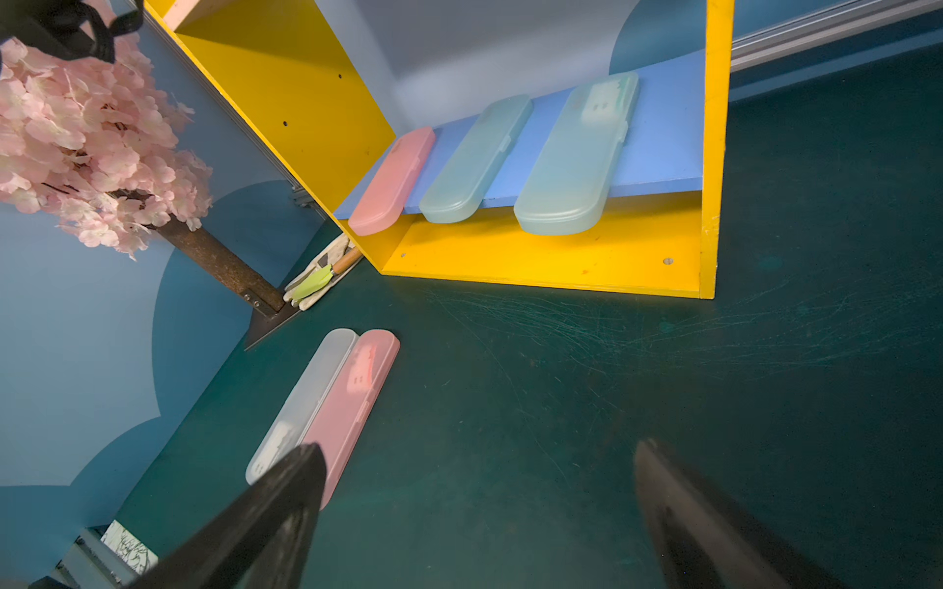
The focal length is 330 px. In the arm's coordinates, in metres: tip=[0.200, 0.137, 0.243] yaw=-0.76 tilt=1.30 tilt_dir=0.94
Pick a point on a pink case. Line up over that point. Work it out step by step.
Pink case: pixel (384, 197)
Going straight down, the gripper lands at: (611, 579)
Error right in the image ≈ -0.164 m
Error up in the image ≈ 0.354 m
Image right, in the arm's axes = (cos(yaw), sin(yaw)) = (cos(-0.76), sin(-0.76)) = (0.725, -0.689)
Image up, in the arm's axes = (-sin(yaw), cos(yaw)) = (0.689, 0.725)
Move = error right * image right + error up * image up = -0.164 * (0.725, -0.689) + 0.354 * (0.689, 0.725) = (0.125, 0.370) m
Goal = tip + move = (0.200, 0.137) + (0.125, 0.370) = (0.325, 0.507) m
Distance to move = sqrt(0.125^2 + 0.370^2) = 0.391 m
Lined up to begin with (within 0.02 m)? 0.391 >= 0.02, so no
